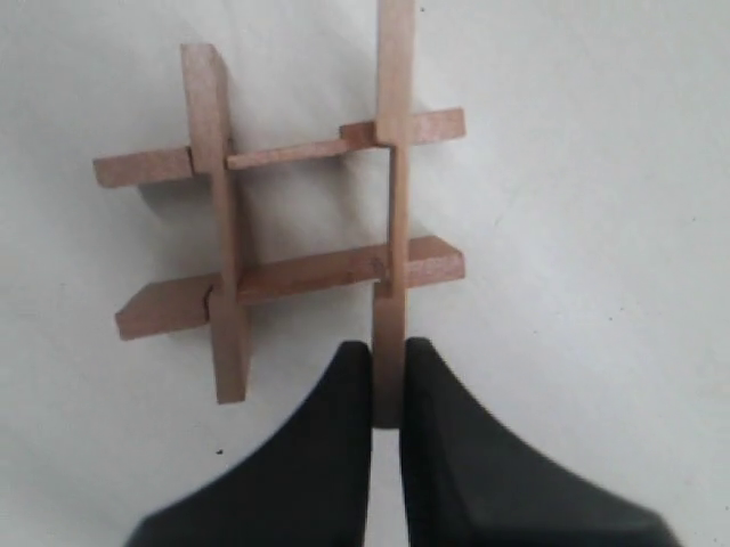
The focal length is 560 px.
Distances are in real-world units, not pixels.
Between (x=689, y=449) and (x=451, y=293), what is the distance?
0.093 metres

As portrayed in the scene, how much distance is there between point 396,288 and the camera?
99mm

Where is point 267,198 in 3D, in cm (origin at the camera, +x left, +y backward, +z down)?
(2.5, -14.3, -1.3)

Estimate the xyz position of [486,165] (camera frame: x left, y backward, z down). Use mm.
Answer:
(-32, -149, -23)

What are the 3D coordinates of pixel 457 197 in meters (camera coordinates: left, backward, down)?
(-0.025, -0.150, -0.014)

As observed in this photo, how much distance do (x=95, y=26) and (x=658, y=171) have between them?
148mm

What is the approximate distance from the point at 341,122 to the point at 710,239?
0.110m

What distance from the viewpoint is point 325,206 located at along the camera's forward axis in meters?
0.145

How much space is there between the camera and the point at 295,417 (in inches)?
3.32

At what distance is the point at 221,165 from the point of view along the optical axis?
112mm

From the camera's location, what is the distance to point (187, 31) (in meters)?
0.133

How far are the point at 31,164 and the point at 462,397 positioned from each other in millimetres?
113

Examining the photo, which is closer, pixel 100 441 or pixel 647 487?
pixel 100 441

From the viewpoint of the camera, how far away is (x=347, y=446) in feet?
0.246

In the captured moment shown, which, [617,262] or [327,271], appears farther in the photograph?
[617,262]

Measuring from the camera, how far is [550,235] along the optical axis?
0.155 meters

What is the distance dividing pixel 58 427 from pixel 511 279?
0.414ft

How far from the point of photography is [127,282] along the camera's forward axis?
14.2 centimetres

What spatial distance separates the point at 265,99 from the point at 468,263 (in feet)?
0.224

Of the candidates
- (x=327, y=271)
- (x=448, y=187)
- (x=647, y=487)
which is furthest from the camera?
(x=647, y=487)

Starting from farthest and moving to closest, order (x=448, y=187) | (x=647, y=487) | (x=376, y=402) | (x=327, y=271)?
(x=647, y=487), (x=448, y=187), (x=327, y=271), (x=376, y=402)

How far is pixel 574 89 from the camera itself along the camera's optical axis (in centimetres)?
14.9

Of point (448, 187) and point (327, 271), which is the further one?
point (448, 187)
